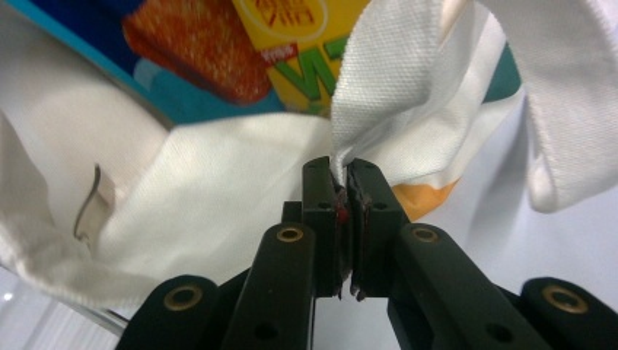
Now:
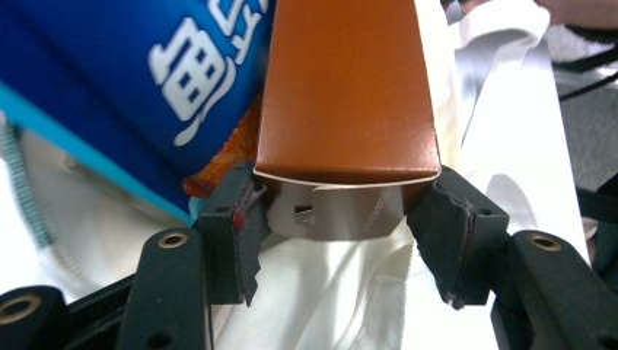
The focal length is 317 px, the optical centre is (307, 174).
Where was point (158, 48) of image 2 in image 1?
out of view
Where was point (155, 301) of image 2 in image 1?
on the gripper
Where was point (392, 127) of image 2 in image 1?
out of view
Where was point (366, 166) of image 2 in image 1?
out of view
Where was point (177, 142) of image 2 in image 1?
out of view
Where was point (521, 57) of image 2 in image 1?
out of view
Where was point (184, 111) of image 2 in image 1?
out of view
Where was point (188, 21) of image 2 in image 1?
out of view
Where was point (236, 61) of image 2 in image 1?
out of view
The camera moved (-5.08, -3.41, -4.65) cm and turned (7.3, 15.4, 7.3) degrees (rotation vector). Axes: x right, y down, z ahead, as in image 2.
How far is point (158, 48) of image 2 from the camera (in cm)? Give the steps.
Same point in image 1: out of view, so can't triangulate
Depth ≈ 10.1 cm
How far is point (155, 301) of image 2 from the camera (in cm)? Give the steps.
Same point in image 1: it moves with the camera, so can't triangulate
Depth ≈ 5.3 cm
